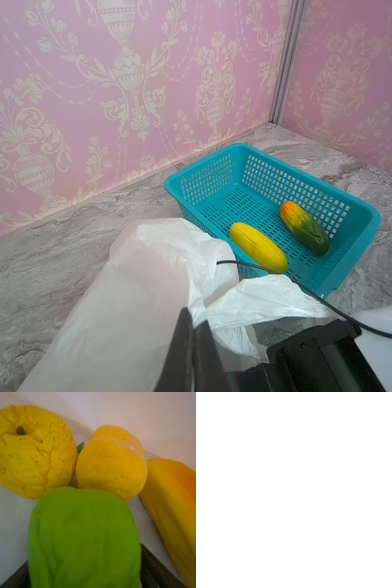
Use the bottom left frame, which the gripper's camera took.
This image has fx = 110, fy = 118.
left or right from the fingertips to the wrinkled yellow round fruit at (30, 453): Left.
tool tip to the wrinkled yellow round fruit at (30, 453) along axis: 0.011 m.
